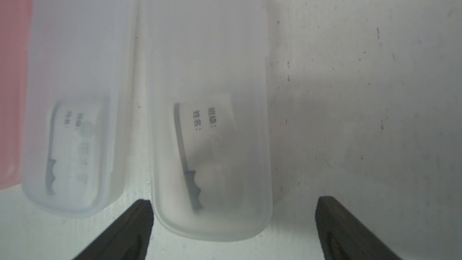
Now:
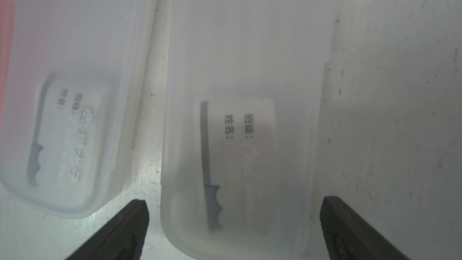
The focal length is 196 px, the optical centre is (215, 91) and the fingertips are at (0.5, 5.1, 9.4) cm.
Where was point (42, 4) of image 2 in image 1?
[46, 46]
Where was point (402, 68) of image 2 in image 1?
[336, 51]
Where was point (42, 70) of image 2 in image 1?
[51, 98]
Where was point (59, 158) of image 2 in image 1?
[69, 167]
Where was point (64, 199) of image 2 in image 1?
[76, 202]
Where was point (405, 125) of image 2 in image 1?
[347, 98]
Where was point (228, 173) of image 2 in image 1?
[201, 159]
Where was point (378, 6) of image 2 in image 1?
[309, 4]
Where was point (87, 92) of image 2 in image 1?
[86, 111]
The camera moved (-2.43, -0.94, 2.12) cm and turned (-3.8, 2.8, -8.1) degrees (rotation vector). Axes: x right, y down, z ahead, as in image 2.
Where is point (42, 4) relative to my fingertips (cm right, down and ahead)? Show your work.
In image 1: (46, 46)
Lens distortion: small
With the camera's turn undone = (46, 46) rotated by (3.8, -2.8, 8.1) degrees = (34, 4)
Disparity in x = 34 − 42 = -8 px, too small to triangulate
Estimated depth ≈ 11.8 cm
Right of the camera ≈ -10.5 cm
Down from the camera ≈ -4.9 cm
From the fingertips = (right, down, depth) − fingertips = (-10.5, -4.9, 11.8) − (0.5, 5.1, 9.4) = (-11.0, -10.0, 2.4) cm
Between the fingers? no
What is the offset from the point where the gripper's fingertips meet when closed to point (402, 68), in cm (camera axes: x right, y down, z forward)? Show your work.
In image 1: (336, 51)
Lens distortion: small
With the camera's turn undone = (336, 51) rotated by (3.8, -2.8, 8.1) degrees = (330, 55)
Disparity in x = 330 − 402 = -72 px
Pixels from centre = 330 − 215 = 115 px
Depth = (focal length × move right − pixels from centre × move ahead) ÷ disparity = (196 × (-2.43) − 115 × 2.12) ÷ (-72) = (-476.28 − 243.8) ÷ (-72) = -720.08 ÷ (-72) = 10.0 cm
Right of the camera = (x − centre x) × depth ÷ focal length = (402 − 215) × 10.0 ÷ 196 = 9.5 cm
Down from the camera = (y − centre y) × depth ÷ focal length = (68 − 91) × 10.0 ÷ 196 = -1.2 cm
From the fingertips = (right, down, depth) − fingertips = (9.5, -1.2, 10.0) − (0.5, 5.1, 9.4) = (9.0, -6.3, 0.6) cm
Between the fingers? no
